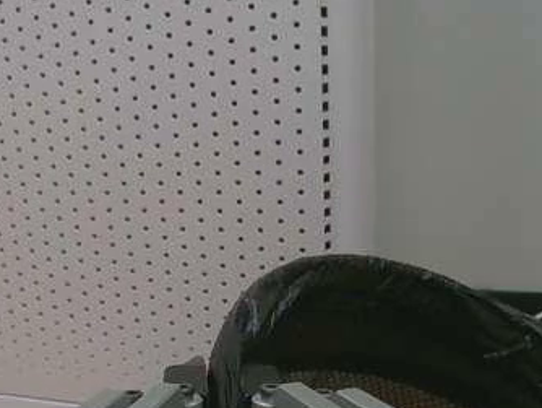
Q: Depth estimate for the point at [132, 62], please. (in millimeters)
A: Approx. 510 mm.
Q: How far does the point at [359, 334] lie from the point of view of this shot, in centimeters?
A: Approx. 27.9 cm.
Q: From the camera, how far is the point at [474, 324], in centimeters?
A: Approx. 28.3 cm.
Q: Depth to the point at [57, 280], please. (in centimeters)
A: Approx. 57.0 cm.
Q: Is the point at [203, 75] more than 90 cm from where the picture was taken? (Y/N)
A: N.
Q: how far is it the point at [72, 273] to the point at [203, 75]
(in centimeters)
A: Approx. 21.7 cm.
